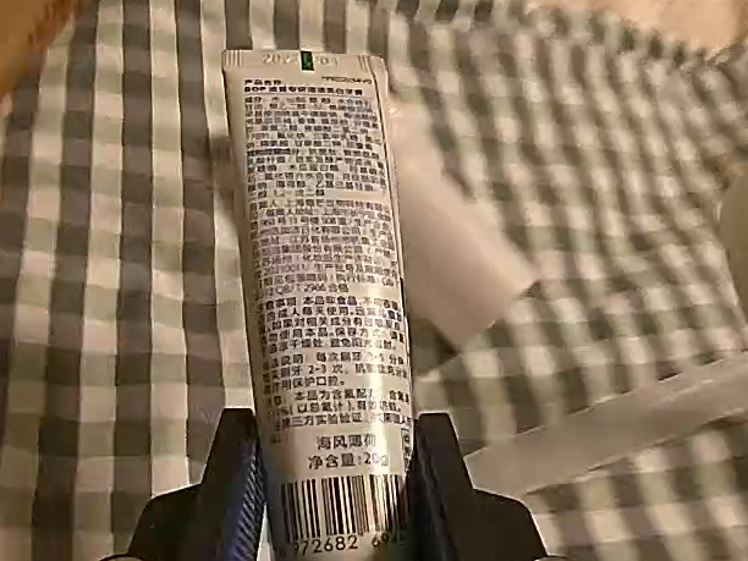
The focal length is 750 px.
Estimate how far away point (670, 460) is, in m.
0.184
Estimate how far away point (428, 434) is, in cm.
10.9
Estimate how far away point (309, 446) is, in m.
0.105
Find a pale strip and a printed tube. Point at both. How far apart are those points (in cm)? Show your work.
Pale strip: pixel (632, 422), depth ≈ 19.9 cm
Printed tube: pixel (325, 290), depth ≈ 11.3 cm
Gap in the image plane ≈ 9.7 cm
Depth gap = 19.9 − 11.3 = 8.6 cm
Total distance = √(gap in the image plane² + depth gap²) = √(9.7² + 8.6²) = 13.0 cm
